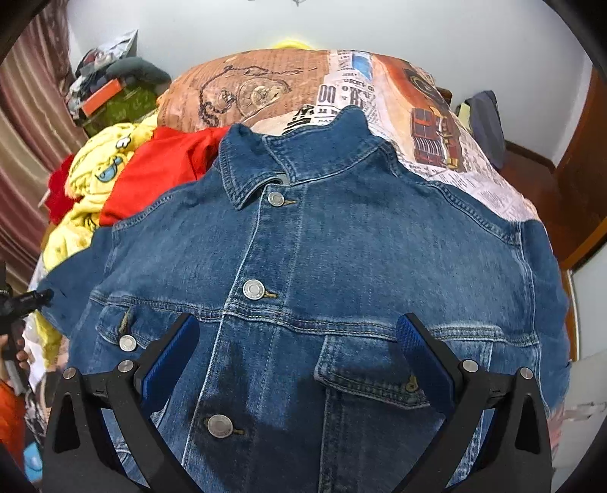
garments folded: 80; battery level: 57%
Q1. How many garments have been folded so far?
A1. So far, 80 garments have been folded.

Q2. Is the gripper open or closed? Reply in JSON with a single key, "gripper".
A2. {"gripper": "open"}

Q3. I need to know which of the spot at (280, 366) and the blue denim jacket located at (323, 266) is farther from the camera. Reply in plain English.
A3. Of the spot at (280, 366) and the blue denim jacket located at (323, 266), the one farther from the camera is the blue denim jacket located at (323, 266).

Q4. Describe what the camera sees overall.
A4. A blue denim jacket with metal buttons is spread out in front of a black gripper with blue pads. Behind it are a printed cover and some red and yellow fabric, with a curtain on the left and a pale wall at the back. Part of another gripper and someone's hand show at the left edge.

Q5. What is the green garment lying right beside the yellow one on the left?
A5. It's red, not green.

